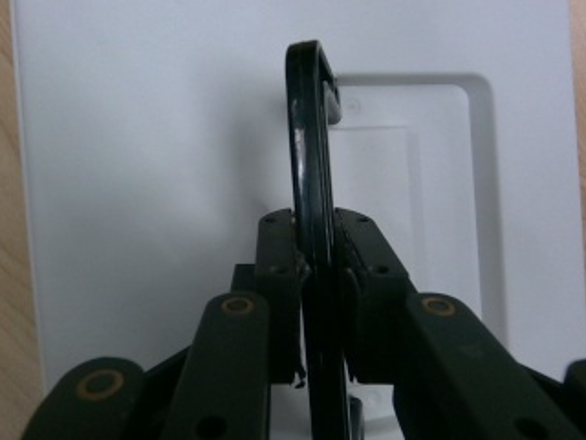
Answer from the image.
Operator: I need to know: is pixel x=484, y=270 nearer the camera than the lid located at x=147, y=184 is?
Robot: No.
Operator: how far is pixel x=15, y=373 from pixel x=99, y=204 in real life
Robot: 72 mm.
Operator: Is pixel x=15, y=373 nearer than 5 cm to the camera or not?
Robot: No.
